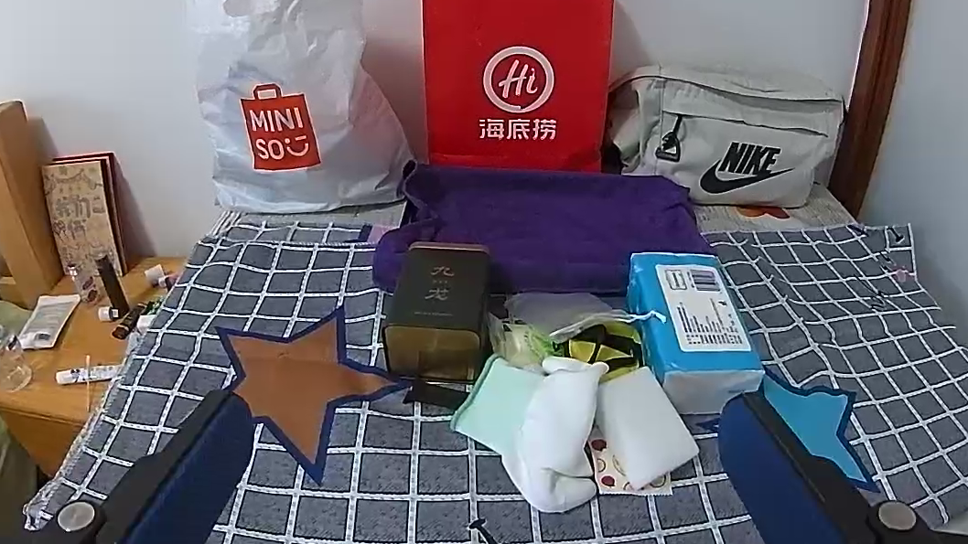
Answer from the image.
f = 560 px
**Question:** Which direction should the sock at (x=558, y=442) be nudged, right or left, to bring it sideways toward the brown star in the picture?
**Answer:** Left.

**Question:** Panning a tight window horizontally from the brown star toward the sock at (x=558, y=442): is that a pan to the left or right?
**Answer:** Right.

